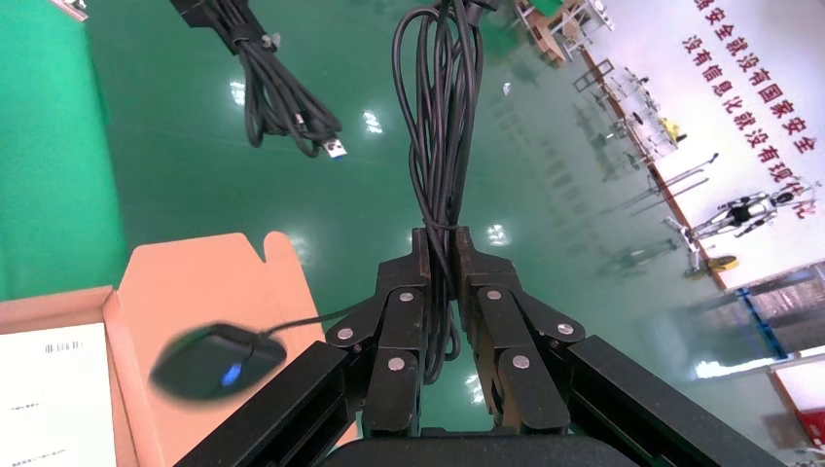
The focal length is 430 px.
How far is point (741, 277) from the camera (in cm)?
382.5
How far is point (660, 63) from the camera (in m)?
3.906
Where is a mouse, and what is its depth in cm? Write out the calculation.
Location: (219, 357)
Edge pixels: (205, 326), (228, 395)
Size in pixels = √((228 - 205)² + (395 - 326)²) = 73 px
Actual size ≈ 8.6 cm
Depth = focal length × actual size / size in pixels = 430 × 8.6 / 73 = 50.7 cm
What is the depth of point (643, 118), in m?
3.994
